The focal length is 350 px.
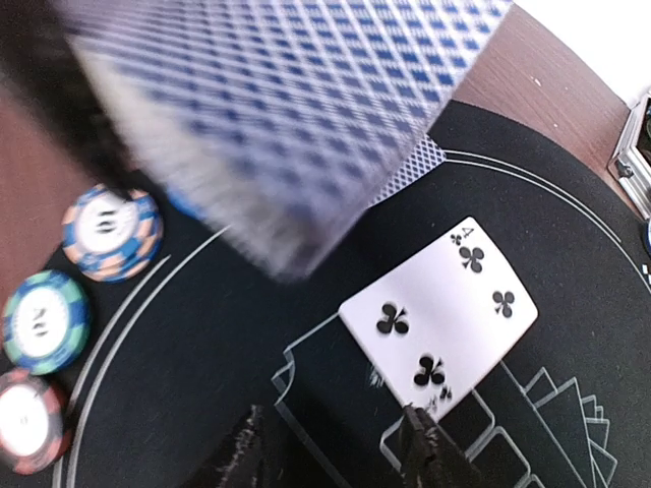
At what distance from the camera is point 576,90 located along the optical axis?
26.6 cm

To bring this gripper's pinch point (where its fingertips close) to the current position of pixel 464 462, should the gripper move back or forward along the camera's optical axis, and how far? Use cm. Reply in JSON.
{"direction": "back", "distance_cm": 3.2}

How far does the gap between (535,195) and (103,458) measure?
25.3 cm

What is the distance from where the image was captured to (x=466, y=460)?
6.1cm

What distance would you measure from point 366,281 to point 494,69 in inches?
8.68

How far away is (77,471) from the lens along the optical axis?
0.087 metres

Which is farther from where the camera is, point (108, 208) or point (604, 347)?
point (604, 347)

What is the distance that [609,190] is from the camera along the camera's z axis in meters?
0.207

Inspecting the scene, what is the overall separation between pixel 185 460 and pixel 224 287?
0.225 ft

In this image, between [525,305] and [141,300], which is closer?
[141,300]

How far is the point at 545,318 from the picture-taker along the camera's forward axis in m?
0.150

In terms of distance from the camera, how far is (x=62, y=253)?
0.118m

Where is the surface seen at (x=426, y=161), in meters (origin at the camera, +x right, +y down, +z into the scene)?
(0.049, -0.041, 0.168)

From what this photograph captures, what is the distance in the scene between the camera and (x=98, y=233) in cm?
11.7

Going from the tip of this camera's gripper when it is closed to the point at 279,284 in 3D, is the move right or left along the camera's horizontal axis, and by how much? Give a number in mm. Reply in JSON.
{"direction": "left", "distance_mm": 22}

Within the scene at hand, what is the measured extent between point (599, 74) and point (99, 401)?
1.834 ft

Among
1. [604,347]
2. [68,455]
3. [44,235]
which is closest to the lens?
[68,455]

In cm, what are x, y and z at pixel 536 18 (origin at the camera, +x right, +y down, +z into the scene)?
(28.2, -30.4, 34.5)

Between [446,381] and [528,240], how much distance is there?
9.2 cm

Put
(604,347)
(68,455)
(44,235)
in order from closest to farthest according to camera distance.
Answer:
(68,455), (44,235), (604,347)

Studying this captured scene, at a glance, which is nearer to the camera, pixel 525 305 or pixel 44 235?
pixel 44 235

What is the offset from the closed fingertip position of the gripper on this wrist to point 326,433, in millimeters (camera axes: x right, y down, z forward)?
(-3, 16, 21)

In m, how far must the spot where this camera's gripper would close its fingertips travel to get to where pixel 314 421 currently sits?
0.026

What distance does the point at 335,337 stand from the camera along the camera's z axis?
12.9cm

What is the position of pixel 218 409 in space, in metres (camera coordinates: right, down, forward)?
(-0.040, 0.061, 0.110)

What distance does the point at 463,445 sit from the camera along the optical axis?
0.391 feet

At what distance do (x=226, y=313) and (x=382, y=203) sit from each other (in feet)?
0.277
